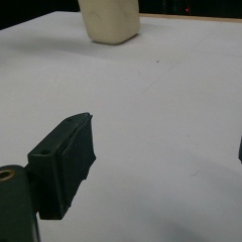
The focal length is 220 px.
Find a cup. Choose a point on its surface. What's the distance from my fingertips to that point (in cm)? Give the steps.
Where the fingertips would meet: at (166, 133), depth ≈ 11.2 cm
Cup: at (109, 20), depth ≈ 35.0 cm
Forward = object depth - fingertip depth = 35.0 - 11.2 = 23.8 cm
Right of the fingertips ≈ -7.2 cm
Down from the fingertips ≈ -16.7 cm
Total distance = √(forward² + right² + down²) = √(23.8² + (-7.2)² + (-16.7)²) = 30.0 cm
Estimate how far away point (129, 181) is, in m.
0.161
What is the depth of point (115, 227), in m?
0.136
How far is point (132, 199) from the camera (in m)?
0.150
